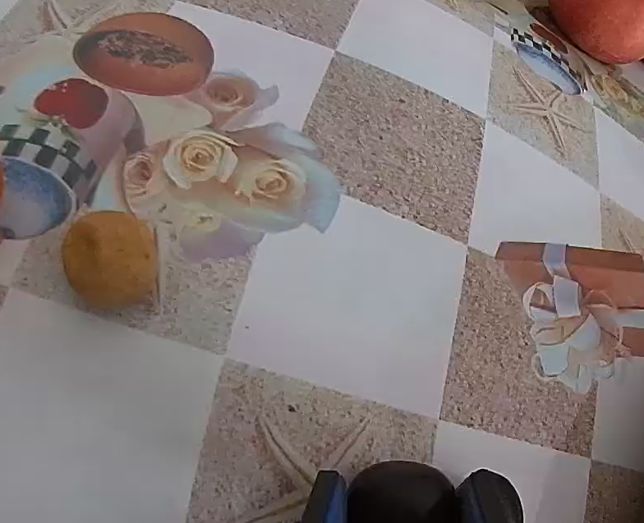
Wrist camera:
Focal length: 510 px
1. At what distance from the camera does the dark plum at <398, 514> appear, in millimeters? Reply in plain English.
Relative to the camera, the dark plum at <398, 514> sits at a depth of 108mm.
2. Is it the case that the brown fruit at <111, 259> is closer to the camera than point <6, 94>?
yes
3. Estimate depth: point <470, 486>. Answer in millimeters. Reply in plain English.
From the viewpoint of this photo, point <470, 486> is 104mm away.
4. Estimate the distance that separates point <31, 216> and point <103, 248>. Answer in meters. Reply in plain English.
The straight-line distance between point <31, 216> and point <103, 248> is 0.041m.
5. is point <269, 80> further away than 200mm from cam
no
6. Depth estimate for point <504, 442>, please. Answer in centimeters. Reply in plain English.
The z-distance from the camera to point <504, 442> is 14.6cm.
